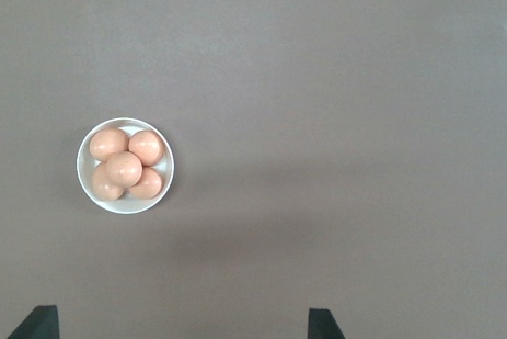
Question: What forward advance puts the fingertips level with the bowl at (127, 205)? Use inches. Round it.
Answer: 15

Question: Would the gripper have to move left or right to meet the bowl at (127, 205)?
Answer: left

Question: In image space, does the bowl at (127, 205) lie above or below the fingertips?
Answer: above

